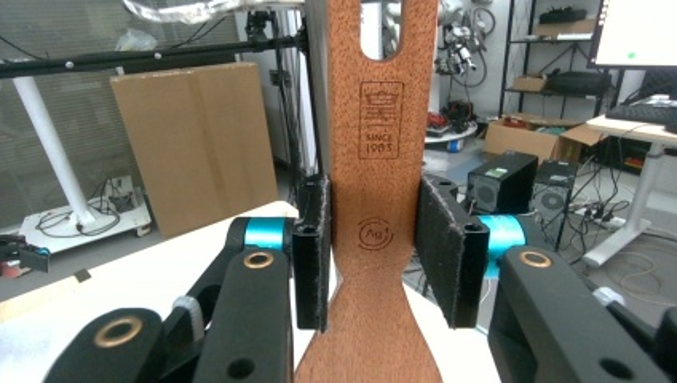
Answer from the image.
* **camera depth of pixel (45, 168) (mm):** 2242
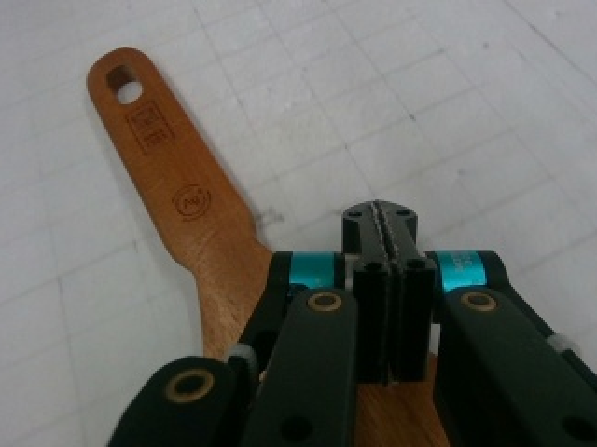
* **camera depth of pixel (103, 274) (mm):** 124
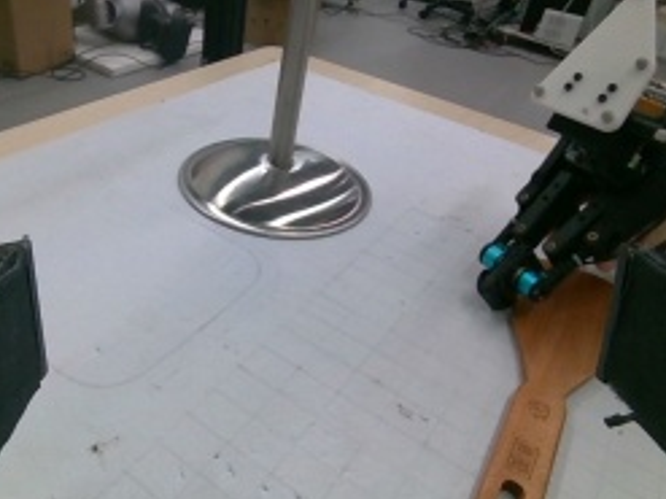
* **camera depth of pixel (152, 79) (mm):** 2143
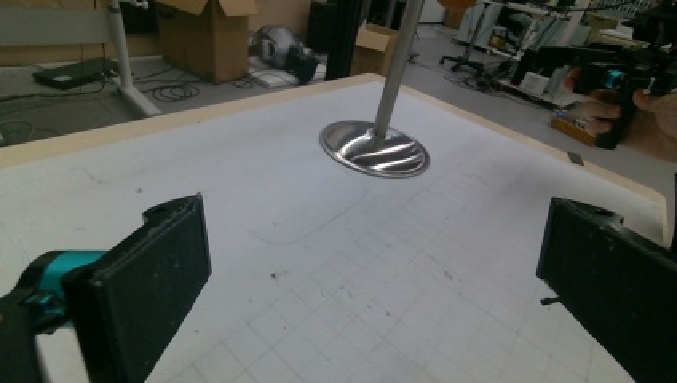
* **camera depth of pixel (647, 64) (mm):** 344
